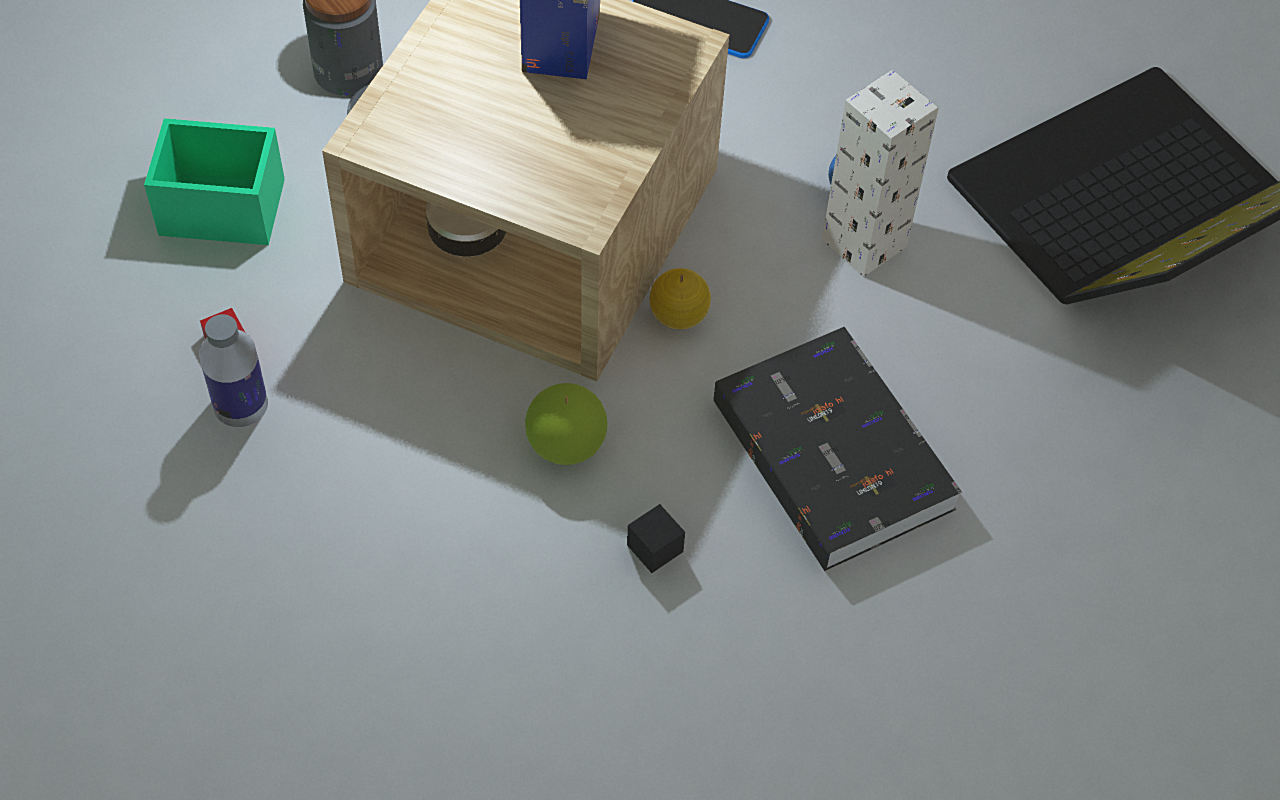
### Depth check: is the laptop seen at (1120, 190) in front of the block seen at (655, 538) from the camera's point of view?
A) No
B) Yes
A)

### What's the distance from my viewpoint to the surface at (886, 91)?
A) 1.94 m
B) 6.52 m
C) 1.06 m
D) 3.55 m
A)

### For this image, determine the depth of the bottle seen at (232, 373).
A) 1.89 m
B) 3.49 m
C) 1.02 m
A)

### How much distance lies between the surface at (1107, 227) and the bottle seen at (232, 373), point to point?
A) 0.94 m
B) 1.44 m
A)

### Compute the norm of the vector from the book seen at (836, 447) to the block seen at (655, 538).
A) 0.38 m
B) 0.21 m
B)

